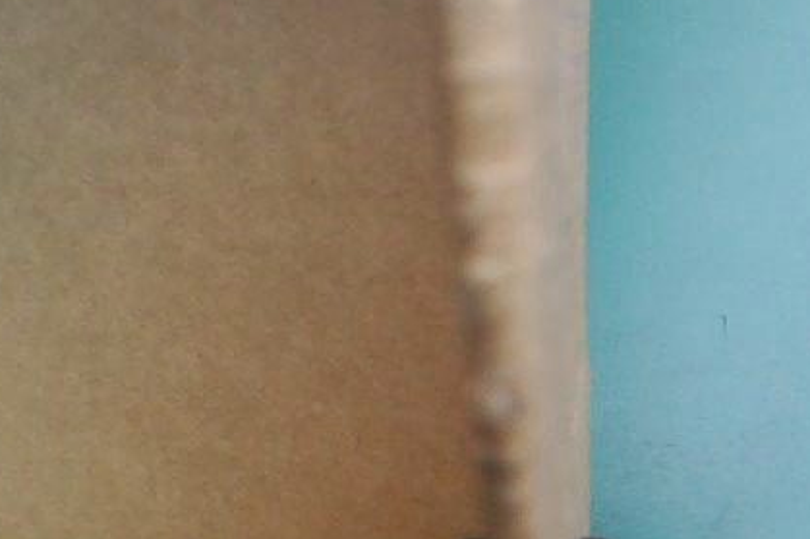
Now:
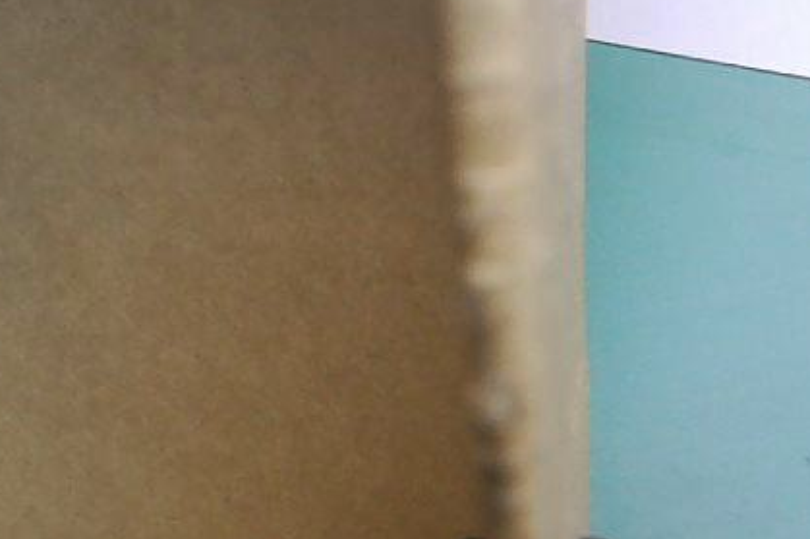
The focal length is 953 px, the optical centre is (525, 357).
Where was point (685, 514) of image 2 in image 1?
[615, 368]
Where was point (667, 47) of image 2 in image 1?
out of view
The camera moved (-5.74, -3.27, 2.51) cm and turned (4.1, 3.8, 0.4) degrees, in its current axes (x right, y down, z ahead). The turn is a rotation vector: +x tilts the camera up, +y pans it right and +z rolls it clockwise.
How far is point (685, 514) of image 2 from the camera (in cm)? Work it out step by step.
Same point in image 1: (615, 368)
Lens distortion: small
Corrected for the turn = (615, 368) rotated by (-4.1, -3.8, -0.4) degrees = (552, 436)
Shift in x = 552 - 685 = -133 px
Pixels from centre = 552 - 525 = 27 px
Depth = (focal length * move right - pixels from centre * move ahead) / shift = (953 * (-5.74) - 27 * 2.51) / (-133) = (-5470.22 - 67.77) / (-133) = -5537.99 / (-133) = 41.6 cm
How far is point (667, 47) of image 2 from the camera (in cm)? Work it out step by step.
Same point in image 1: out of view, so can't triangulate
Depth by eye: about 53.2 cm
